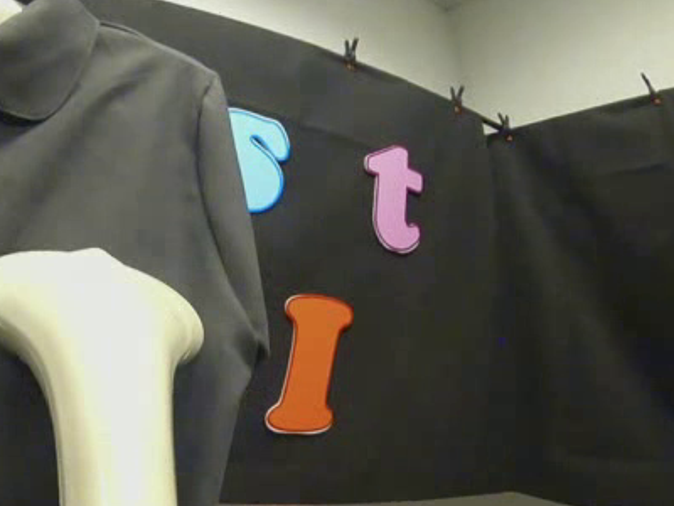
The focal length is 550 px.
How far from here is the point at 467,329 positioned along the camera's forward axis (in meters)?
1.43

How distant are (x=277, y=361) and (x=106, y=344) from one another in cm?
98.2

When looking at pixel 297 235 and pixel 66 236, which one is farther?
pixel 297 235

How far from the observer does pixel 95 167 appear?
0.975ft

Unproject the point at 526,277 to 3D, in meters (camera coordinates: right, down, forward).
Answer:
(0.553, 0.060, 1.520)

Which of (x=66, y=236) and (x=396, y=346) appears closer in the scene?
(x=66, y=236)

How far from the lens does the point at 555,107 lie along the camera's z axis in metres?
2.28

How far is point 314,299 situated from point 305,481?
1.469 ft

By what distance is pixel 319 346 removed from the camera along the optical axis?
3.798ft

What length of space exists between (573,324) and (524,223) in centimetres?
36.4

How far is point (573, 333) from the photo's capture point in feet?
4.53

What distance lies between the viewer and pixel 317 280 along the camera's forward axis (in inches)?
46.57

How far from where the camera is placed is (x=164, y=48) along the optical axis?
381mm

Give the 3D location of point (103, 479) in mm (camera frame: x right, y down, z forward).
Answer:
(-52, 62, 112)

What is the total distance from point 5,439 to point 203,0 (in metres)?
2.14

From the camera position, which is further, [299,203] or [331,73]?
[331,73]

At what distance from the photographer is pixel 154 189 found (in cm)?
31.6

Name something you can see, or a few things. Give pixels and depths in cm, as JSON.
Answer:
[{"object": "garment steamer", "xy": [112, 501], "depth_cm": 10.8}]
